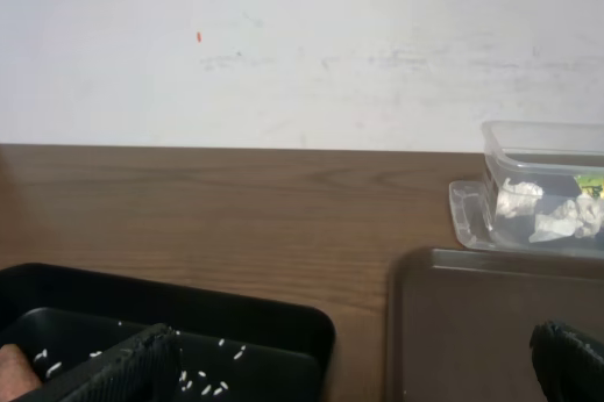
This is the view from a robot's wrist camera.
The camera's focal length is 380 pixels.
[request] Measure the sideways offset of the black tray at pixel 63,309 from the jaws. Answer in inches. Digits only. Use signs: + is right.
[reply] -9.4
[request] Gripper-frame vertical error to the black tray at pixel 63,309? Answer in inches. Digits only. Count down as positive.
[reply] 5.4
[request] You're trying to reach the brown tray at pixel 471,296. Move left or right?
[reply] right
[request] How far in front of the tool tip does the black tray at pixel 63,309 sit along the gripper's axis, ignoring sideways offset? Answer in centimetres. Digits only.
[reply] 16.7
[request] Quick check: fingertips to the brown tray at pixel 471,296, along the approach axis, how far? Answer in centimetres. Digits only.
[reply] 20.0
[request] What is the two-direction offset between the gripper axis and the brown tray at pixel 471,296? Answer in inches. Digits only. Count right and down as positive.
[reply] [4.2, 5.8]
